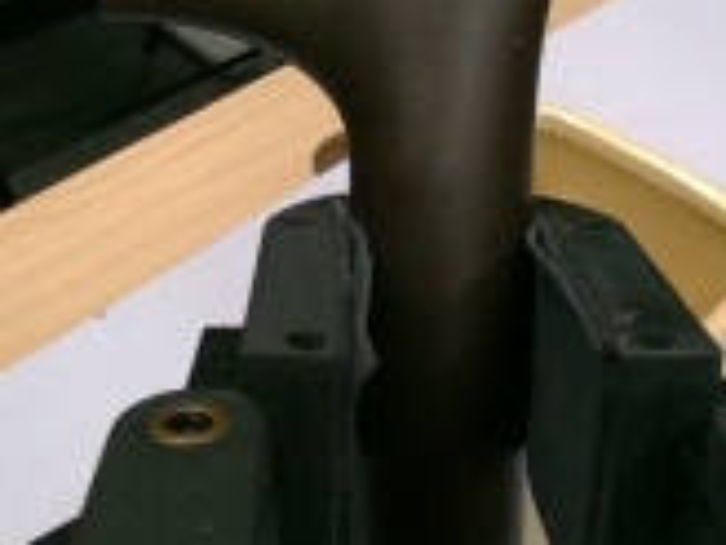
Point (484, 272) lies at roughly 9.8 cm from the camera.
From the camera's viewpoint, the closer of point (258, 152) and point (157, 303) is point (157, 303).
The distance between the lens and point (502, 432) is 10.0 cm.
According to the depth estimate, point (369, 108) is 9.5 cm from the camera.
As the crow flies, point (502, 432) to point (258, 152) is 35.7 cm.
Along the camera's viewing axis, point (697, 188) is 22.1 cm out.
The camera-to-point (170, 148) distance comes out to 45.4 cm.
